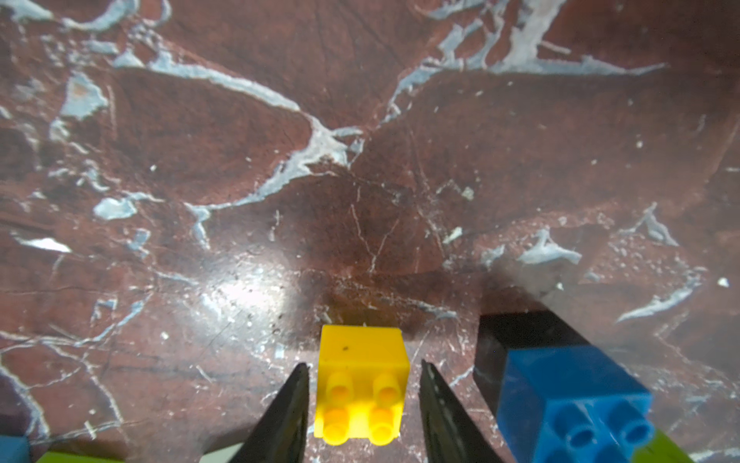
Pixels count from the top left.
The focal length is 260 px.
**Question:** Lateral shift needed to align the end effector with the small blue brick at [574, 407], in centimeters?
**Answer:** right: 6.0

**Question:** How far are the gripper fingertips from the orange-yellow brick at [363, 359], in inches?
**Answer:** 0.6

